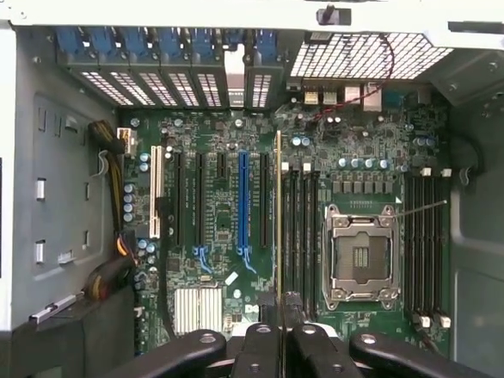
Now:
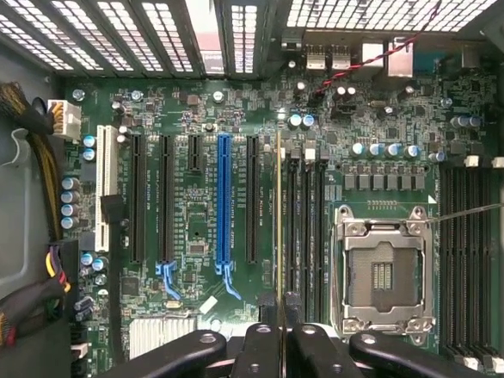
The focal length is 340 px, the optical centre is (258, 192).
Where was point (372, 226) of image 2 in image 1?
[353, 219]
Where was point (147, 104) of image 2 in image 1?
[185, 129]
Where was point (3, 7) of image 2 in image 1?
[107, 75]
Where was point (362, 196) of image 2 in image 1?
[346, 198]
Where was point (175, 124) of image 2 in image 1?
[207, 144]
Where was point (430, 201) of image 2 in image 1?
[397, 201]
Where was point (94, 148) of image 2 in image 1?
[148, 162]
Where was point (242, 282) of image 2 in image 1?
[257, 262]
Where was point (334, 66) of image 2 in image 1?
[324, 102]
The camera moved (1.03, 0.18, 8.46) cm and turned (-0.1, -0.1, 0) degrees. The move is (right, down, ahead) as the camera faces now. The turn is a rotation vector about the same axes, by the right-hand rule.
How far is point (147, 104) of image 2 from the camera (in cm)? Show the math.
In image 1: (185, 129)
Lens distortion: small
With the camera's turn undone = (185, 129) rotated by (0.1, 0.1, 0) degrees = (186, 128)
Disparity in x = 186 - 147 = 39 px
Pixels from centre = 186 - 258 = -72 px
Depth = (focal length × move right - pixels from centre × move ahead) / disparity = (340 × 1.03 - (-72) × 8.46) / 39 = (350.2 - (-609.12)) / 39 = 959.32 / 39 = 24.6 cm
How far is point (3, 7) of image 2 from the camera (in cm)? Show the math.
In image 1: (107, 75)
Lens distortion: small
With the camera's turn undone = (107, 75) rotated by (0.1, 0.1, 0) degrees = (108, 74)
Disparity in x = 108 - 3 = 105 px
Pixels from centre = 108 - 258 = -150 px
Depth = (focal length × move right - pixels from centre × move ahead) / disparity = (340 × 1.03 - (-150) × 8.46) / 105 = (350.2 - (-1269)) / 105 = 1619.2 / 105 = 15.4 cm
